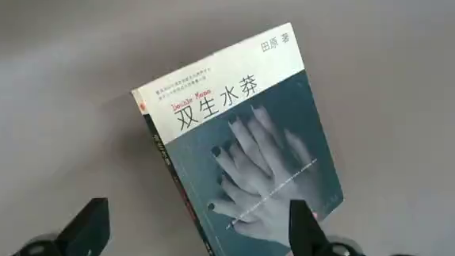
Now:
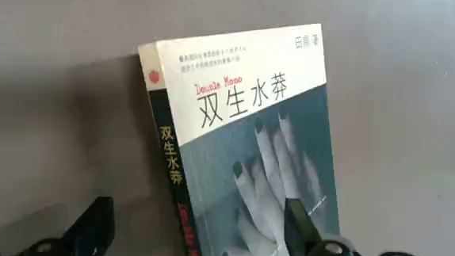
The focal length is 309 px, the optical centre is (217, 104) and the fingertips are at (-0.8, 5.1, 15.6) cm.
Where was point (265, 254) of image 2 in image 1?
[250, 203]
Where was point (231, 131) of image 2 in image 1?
[207, 127]
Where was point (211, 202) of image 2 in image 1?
[195, 174]
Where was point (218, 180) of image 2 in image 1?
[199, 160]
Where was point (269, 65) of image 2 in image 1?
[236, 73]
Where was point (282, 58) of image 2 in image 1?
[249, 63]
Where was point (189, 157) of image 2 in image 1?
[172, 150]
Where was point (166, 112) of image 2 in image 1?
[153, 126]
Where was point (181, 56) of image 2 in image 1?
[157, 91]
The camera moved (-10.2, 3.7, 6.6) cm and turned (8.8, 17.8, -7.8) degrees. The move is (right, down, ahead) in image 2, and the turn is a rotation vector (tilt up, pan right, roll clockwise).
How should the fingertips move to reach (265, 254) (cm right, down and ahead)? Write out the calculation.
Same point in image 1: (250, 203)
Lens distortion: small
Corrected for the turn = (250, 203) rotated by (-8.8, -17.8, 7.8) degrees = (133, 259)
Shift in x = 133 − 265 = -132 px
Pixels from centre = 133 − 217 = -84 px
Depth = (focal length × move right − pixels from centre × move ahead) ÷ shift = (309 × (-10.2) − (-84) × 6.6) ÷ (-132) = (-3151.8 − (-554.4)) ÷ (-132) = -2597.4 ÷ (-132) = 19.7 cm
Right of the camera = (x − centre x) × depth ÷ focal length = (265 − 217) × 19.7 ÷ 309 = 3.1 cm
Down from the camera = (y − centre y) × depth ÷ focal length = (254 − 104) × 19.7 ÷ 309 = 9.6 cm
Offset = (right, down, depth) − fingertips = (3.1, 9.6, 19.7) − (-0.8, 5.1, 15.6) = (3.9, 4.5, 4.1) cm
Between the fingers? no
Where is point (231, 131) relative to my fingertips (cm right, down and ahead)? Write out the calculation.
Same point in image 1: (207, 127)
Lens distortion: small
Corrected for the turn = (207, 127) rotated by (-8.8, -17.8, 7.8) degrees = (98, 170)
Shift in x = 98 − 231 = -133 px
Pixels from centre = 98 − 217 = -119 px
Depth = (focal length × move right − pixels from centre × move ahead) ÷ shift = (309 × (-10.2) − (-119) × 6.6) ÷ (-133) = (-3151.8 − (-785.4)) ÷ (-133) = -2366.4 ÷ (-133) = 17.8 cm
Right of the camera = (x − centre x) × depth ÷ focal length = (231 − 217) × 17.8 ÷ 309 = 0.8 cm
Down from the camera = (y − centre y) × depth ÷ focal length = (131 − 104) × 17.8 ÷ 309 = 1.6 cm
Offset = (right, down, depth) − fingertips = (0.8, 1.6, 17.8) − (-0.8, 5.1, 15.6) = (1.6, -3.5, 2.2) cm
Between the fingers? no
